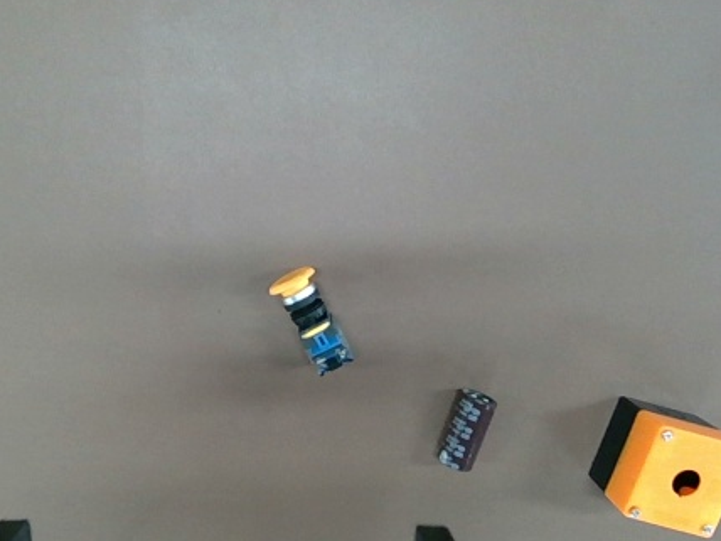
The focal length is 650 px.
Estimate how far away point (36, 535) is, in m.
0.580
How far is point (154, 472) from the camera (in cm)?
56.2
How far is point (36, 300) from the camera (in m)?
0.531
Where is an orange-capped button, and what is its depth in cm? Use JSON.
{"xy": [310, 321], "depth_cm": 49.7}
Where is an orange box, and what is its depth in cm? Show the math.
Position in the image: (672, 469)
Endpoints: (644, 522), (689, 417)
Size in pixels = √((689 − 644)² + (522 − 417)²) = 114 px
Real size ≈ 8.8 cm
Distance = focal length × real size / size in pixels = 650 × 8.8 / 114 = 50.2 cm
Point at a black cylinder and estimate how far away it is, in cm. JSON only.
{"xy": [465, 428], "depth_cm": 51.5}
